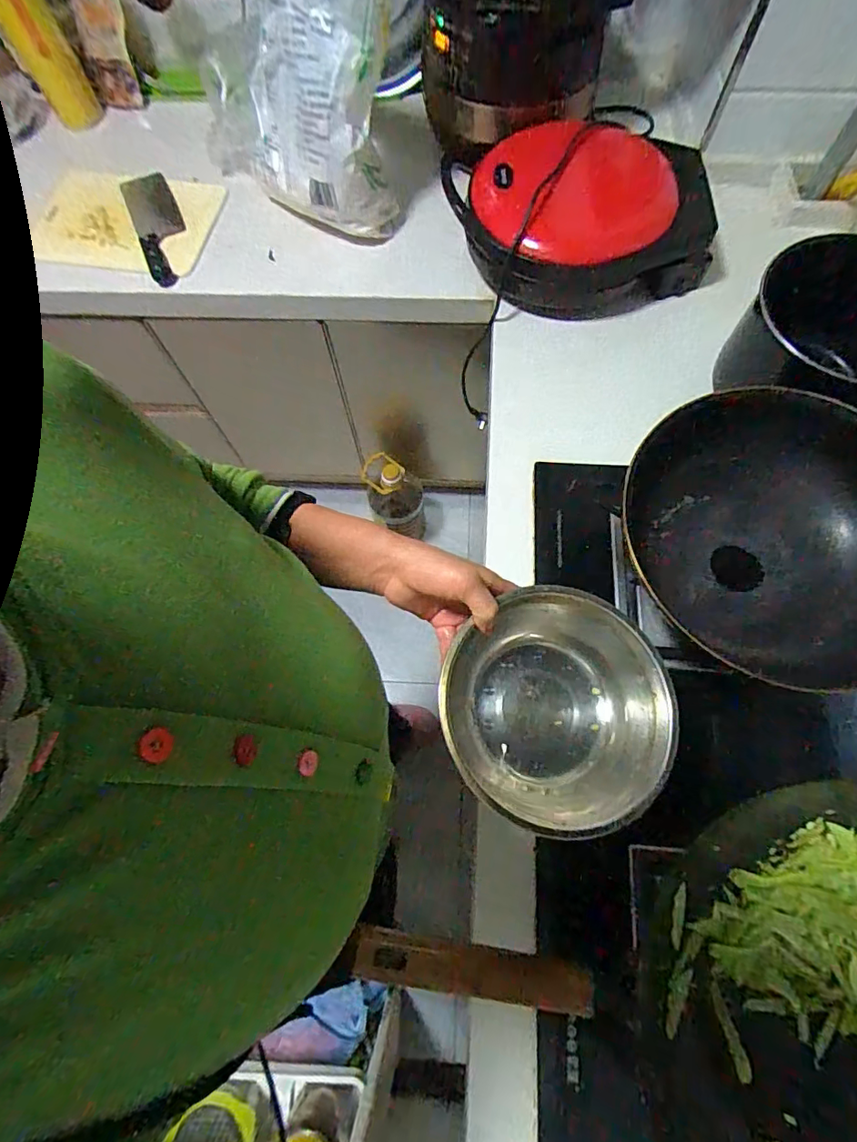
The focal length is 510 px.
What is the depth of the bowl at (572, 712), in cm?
43.6
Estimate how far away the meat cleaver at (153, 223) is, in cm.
90.4
